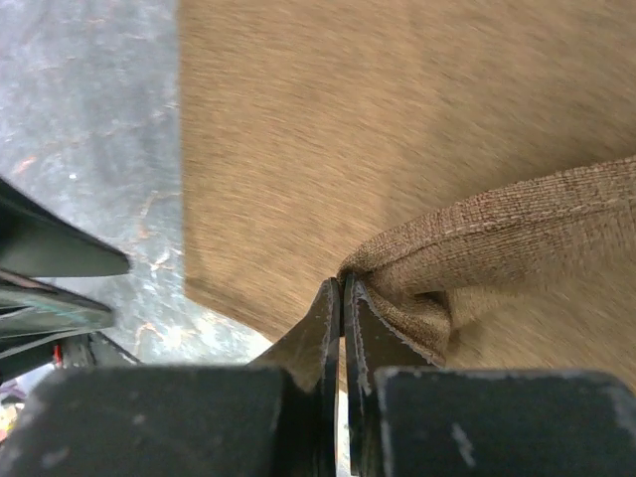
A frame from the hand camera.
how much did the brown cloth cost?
i can't tell what it cost from a photo.
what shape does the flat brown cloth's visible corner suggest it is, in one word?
rectangular
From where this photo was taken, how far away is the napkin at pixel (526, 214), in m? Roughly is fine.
0.12m
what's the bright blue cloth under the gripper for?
the cloth is brown, not blue
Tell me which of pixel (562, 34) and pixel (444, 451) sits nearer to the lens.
pixel (444, 451)
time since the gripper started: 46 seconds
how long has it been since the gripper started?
it's been 46 seconds since the gripper started.
